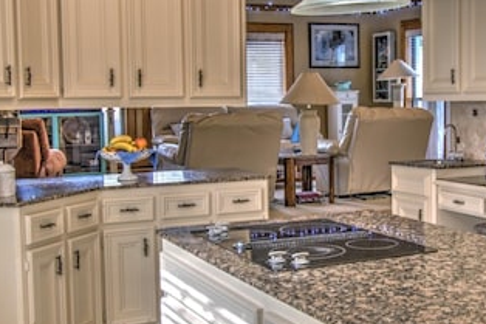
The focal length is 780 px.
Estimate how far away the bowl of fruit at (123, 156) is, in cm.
450.8
